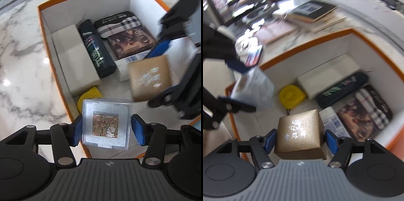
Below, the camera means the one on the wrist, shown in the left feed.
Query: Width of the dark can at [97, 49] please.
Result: 3.5 centimeters
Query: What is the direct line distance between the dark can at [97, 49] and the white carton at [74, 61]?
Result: 4.9 centimeters
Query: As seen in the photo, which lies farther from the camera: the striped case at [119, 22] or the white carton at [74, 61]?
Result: The striped case
